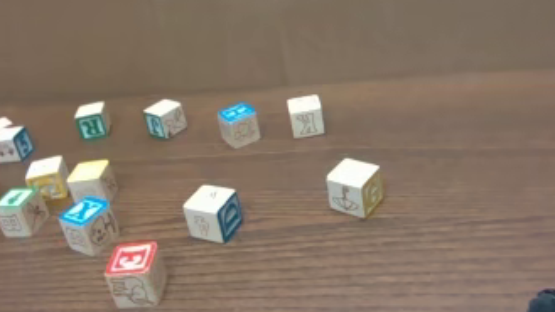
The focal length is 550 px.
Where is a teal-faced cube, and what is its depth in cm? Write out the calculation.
Position in the image: (213, 209)
Edges: (184, 214), (242, 214)
Size in pixels = 242 - 184 = 58 px
True size ≈ 4.3 cm
Distance from the camera = focal length · true size / size in pixels = 550 · 4.3 / 58 = 40.8 cm
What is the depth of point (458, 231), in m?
0.370
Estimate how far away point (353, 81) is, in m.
0.626
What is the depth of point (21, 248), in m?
0.445
